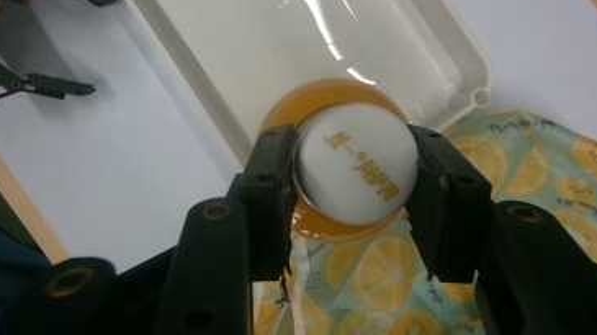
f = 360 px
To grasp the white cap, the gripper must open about 3.2 cm.
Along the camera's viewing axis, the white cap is 9.3 cm out.
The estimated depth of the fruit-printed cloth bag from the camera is 21.2 cm.
